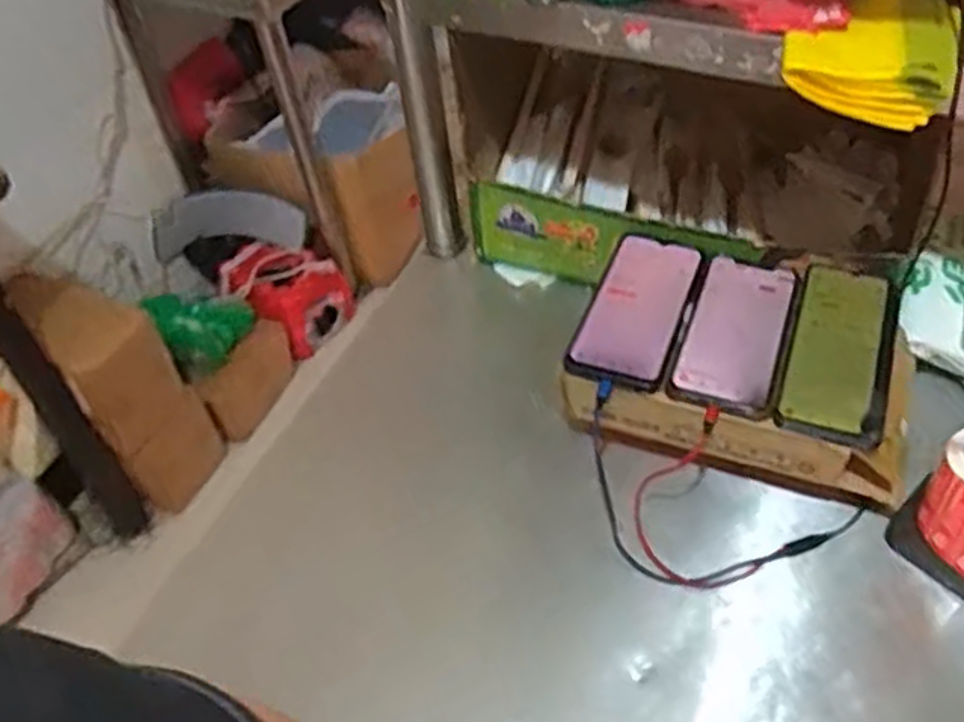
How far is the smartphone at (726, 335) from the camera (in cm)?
71.1
